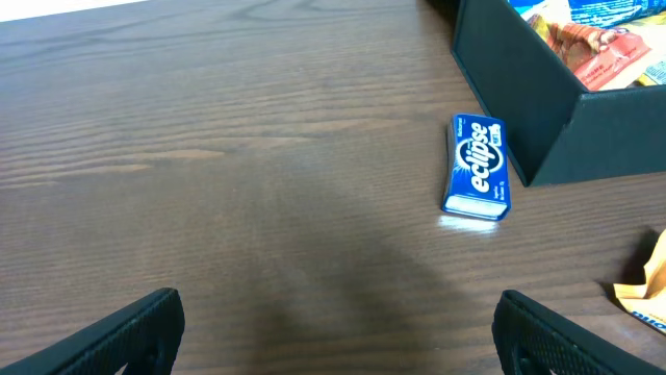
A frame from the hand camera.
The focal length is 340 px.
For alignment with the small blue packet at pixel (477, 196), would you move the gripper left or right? right
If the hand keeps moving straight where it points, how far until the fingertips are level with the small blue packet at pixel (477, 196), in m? approximately 0.116 metres
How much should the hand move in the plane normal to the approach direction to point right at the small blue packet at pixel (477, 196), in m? 0.088 metres to the right and 0.025 metres down
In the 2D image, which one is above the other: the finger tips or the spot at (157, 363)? the finger tips
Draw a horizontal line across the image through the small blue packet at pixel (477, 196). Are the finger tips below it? yes
